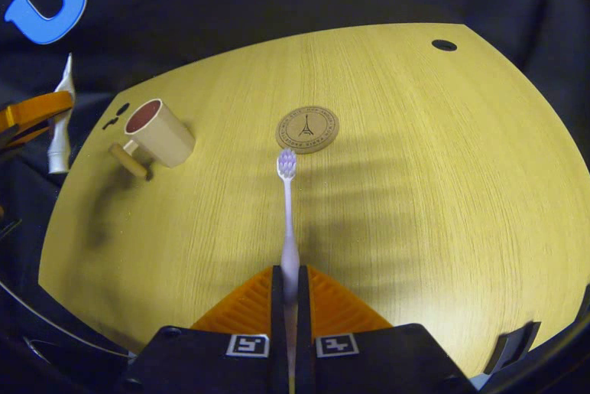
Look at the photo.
will need to grip the coaster at [307, 129], how wide is it
In centimeters, please. Tell me briefly. -> Approximately 9 cm.
Could you estimate how far the coaster at [307, 129] is from the camera, in centimeters? Answer in a sentence. -> It's 35 cm away.
